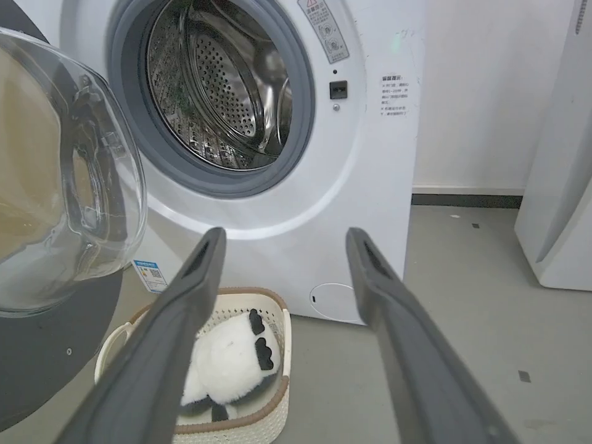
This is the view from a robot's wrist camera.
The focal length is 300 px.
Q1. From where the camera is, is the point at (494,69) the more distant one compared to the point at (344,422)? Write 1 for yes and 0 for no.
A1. 1

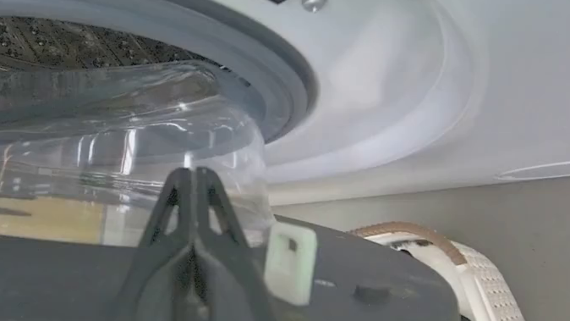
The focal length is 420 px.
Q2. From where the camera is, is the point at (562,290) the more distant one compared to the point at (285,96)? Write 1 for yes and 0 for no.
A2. 1

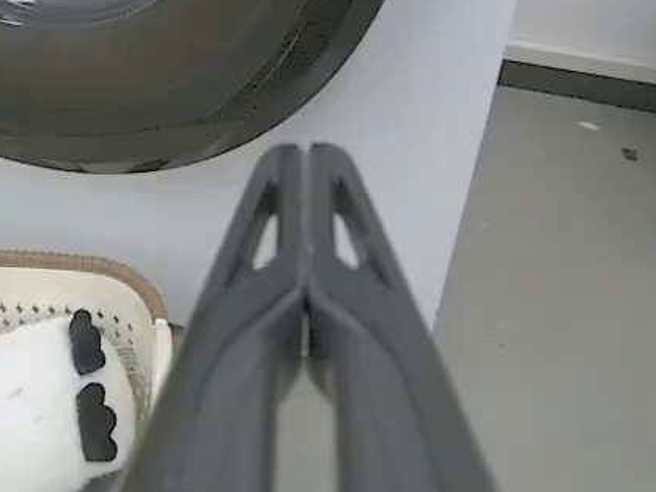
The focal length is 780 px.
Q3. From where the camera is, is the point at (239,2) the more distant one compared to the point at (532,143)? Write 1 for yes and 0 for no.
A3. 0

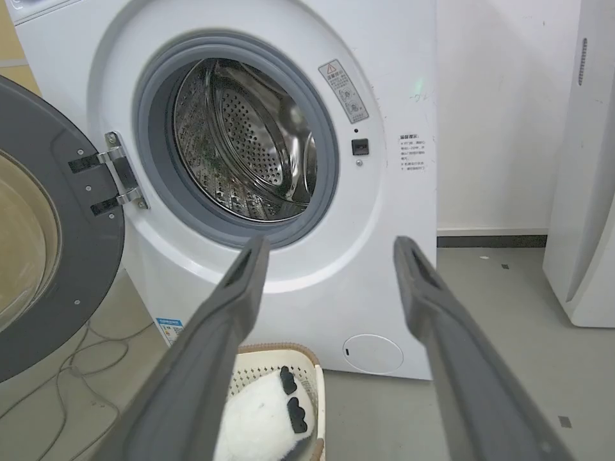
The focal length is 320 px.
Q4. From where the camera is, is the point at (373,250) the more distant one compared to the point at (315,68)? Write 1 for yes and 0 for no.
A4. 1

